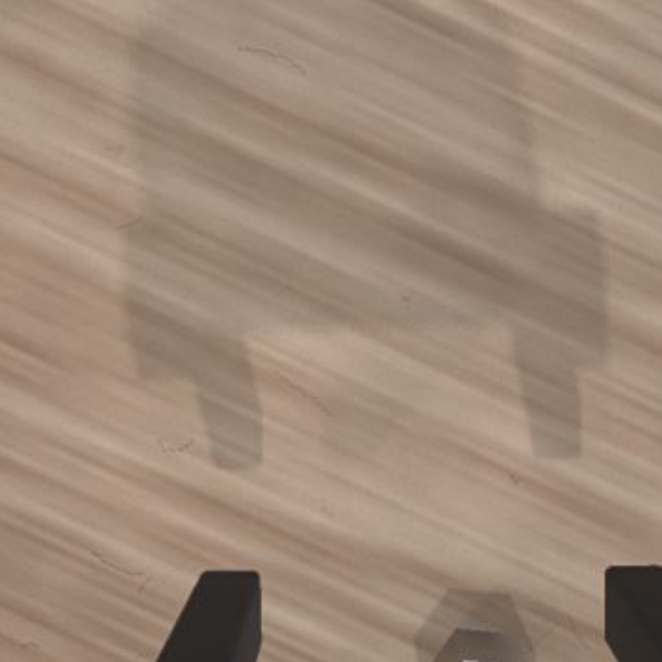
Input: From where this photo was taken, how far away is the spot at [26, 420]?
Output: 16.2 cm, roughly.
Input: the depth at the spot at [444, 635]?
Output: The depth is 16.2 cm.
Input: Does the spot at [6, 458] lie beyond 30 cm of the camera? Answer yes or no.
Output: no
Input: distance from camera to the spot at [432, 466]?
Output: It's roughly 15.8 cm from the lens.
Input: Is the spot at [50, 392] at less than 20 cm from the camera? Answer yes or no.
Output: yes
